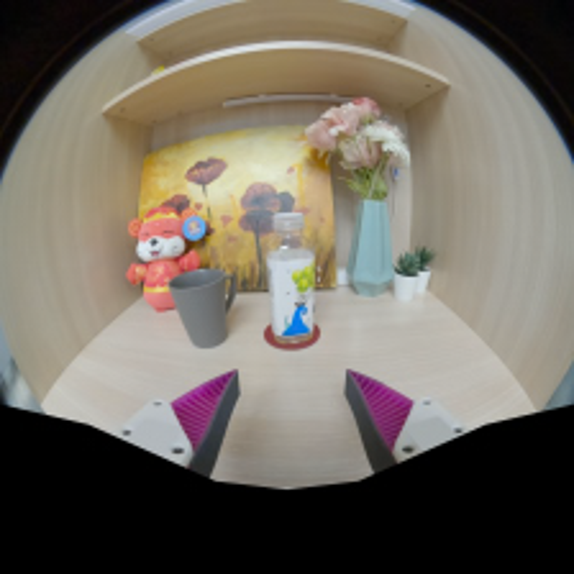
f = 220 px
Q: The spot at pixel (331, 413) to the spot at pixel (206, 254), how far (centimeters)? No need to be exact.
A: I'd say 42 centimetres.
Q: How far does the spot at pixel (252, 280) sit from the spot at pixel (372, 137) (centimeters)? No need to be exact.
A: Around 39 centimetres, point to point.
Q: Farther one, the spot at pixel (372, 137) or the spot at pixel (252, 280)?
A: The spot at pixel (252, 280).
